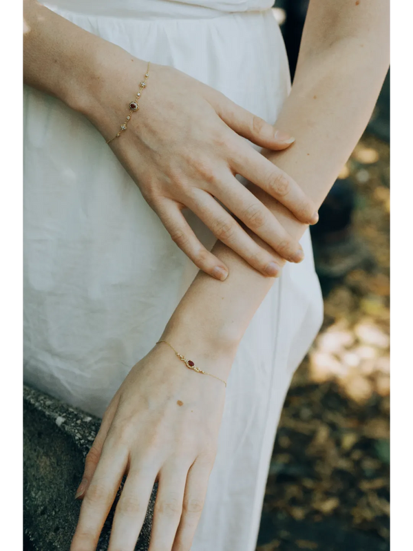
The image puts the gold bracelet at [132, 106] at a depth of 50cm.
